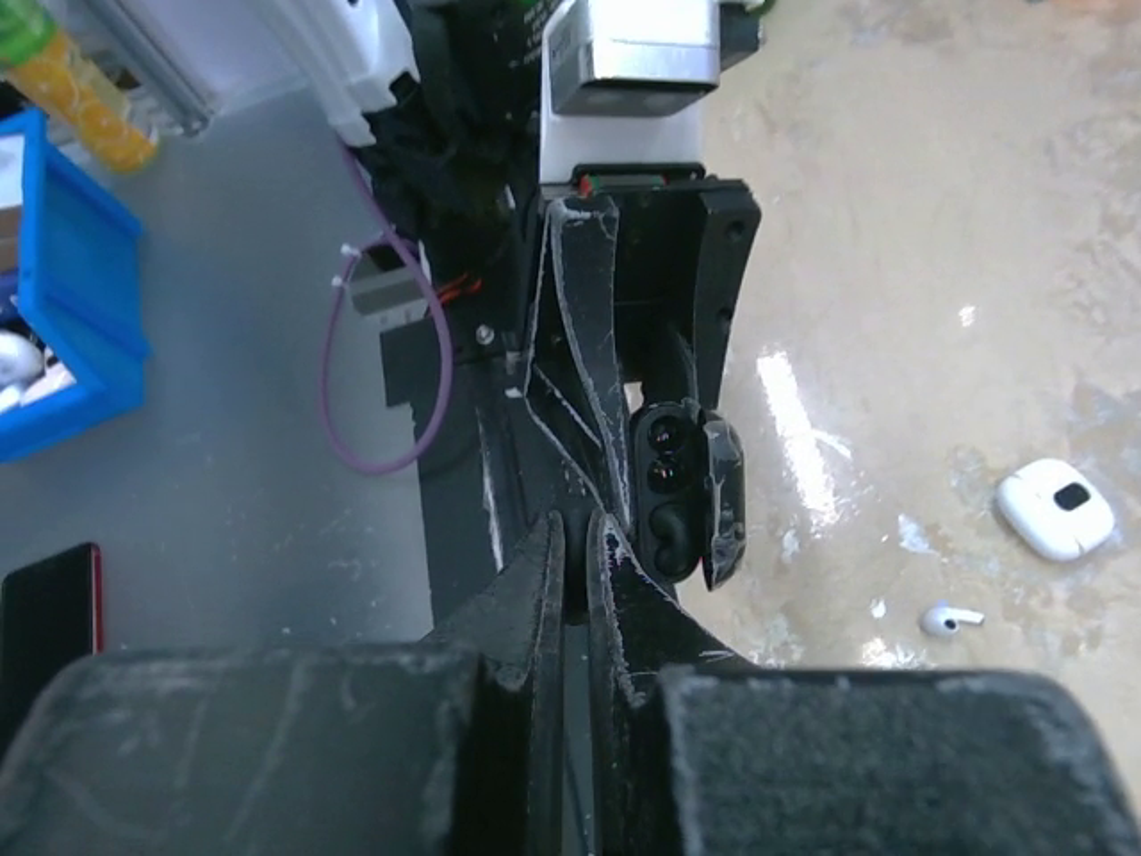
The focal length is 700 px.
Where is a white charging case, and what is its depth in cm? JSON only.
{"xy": [1047, 500], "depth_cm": 37.2}
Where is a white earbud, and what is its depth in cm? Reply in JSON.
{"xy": [940, 619], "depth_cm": 36.8}
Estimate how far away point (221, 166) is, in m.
0.645
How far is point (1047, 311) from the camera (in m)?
0.436
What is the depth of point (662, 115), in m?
0.227
